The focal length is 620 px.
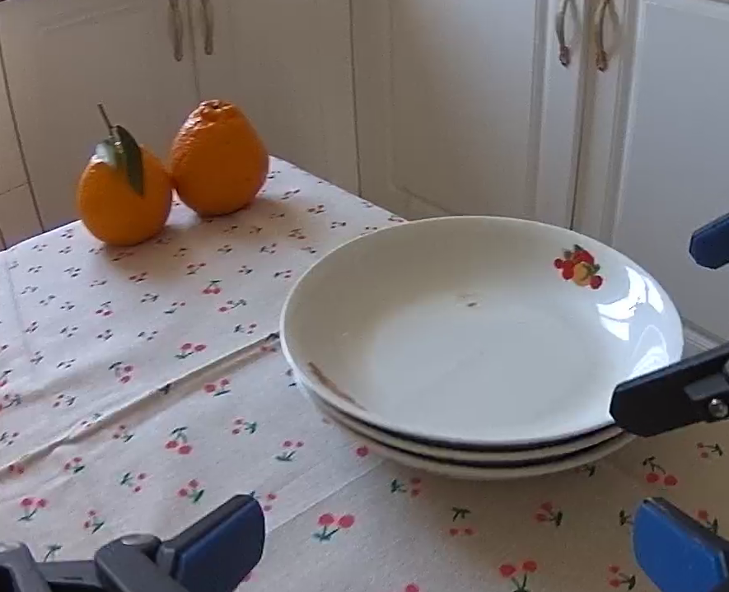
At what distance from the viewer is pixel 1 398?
314 millimetres

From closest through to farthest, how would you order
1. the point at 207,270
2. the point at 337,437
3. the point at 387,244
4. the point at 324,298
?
the point at 337,437, the point at 324,298, the point at 387,244, the point at 207,270

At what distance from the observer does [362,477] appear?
0.252m

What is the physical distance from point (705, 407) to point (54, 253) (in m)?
0.484

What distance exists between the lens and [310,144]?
141.4 centimetres

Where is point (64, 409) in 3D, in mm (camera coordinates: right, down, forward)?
(-166, 57, 304)

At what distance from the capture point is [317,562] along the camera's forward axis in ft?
0.710

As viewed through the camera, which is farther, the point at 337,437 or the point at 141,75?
the point at 141,75

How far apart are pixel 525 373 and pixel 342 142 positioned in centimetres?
124.7

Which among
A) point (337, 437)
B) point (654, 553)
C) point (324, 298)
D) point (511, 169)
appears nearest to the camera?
point (654, 553)

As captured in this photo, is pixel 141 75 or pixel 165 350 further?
pixel 141 75

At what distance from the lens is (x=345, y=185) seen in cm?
152.4

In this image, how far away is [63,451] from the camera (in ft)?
0.897

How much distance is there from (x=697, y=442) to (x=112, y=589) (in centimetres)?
25.4

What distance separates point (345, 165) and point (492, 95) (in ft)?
1.718

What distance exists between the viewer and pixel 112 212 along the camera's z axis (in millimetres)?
435

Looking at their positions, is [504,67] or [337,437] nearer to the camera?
[337,437]

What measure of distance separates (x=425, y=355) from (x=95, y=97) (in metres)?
1.024

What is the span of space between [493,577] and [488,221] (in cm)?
20.7

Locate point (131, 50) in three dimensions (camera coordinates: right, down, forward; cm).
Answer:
(-46.0, -47.7, 106.4)

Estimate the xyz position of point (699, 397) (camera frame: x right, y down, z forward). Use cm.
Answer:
(8.7, 2.5, 14.2)

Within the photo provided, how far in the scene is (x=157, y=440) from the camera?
279 millimetres

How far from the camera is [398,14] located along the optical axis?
1184 mm
